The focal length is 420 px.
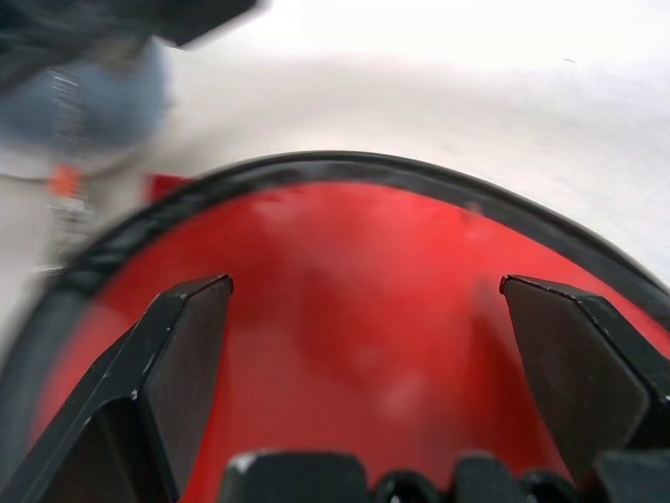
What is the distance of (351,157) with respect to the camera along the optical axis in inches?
5.95

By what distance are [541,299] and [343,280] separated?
5.4 cm

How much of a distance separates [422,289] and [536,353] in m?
0.039

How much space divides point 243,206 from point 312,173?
2.7cm

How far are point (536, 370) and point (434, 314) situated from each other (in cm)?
3.3

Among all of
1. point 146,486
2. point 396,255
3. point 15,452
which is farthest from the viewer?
point 396,255

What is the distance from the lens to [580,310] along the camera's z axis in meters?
0.074

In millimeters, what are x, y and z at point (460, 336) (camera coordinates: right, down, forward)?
(34, 23, 111)

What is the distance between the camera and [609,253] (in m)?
0.129

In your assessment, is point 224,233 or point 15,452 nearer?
point 15,452

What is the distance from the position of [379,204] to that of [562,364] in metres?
0.078

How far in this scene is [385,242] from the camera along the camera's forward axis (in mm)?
132

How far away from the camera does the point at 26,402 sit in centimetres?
9.6

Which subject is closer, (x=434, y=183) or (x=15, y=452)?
(x=15, y=452)

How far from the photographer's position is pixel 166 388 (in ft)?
0.215

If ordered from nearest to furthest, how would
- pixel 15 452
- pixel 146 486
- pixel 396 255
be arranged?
1. pixel 146 486
2. pixel 15 452
3. pixel 396 255

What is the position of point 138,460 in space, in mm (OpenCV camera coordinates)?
(-29, 31, 61)

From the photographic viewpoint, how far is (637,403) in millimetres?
61

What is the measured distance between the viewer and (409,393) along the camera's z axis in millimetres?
102

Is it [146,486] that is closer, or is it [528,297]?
[146,486]

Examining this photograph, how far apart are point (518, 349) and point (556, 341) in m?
0.017

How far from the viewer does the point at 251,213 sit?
0.136m

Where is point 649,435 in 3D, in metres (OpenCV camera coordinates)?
(0.046, 0.027, 0.060)
